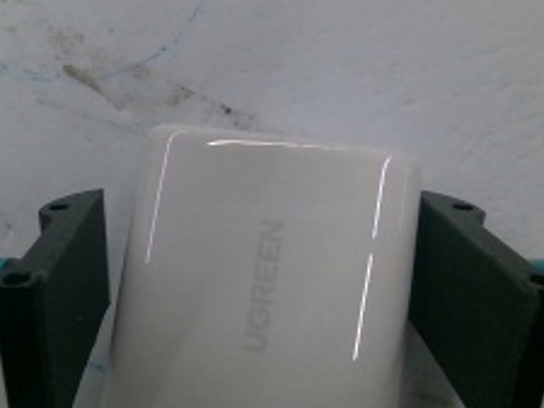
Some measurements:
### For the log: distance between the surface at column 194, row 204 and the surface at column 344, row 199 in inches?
0.9

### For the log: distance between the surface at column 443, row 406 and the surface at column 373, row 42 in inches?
3.1

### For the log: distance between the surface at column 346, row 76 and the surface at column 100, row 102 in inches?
2.1

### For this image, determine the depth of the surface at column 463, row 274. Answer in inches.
3.2

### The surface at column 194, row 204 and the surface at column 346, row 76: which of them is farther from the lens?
surface at column 346, row 76

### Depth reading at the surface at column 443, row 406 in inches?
4.2

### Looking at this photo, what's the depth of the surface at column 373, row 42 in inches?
4.7

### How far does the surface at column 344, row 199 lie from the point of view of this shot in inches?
3.2

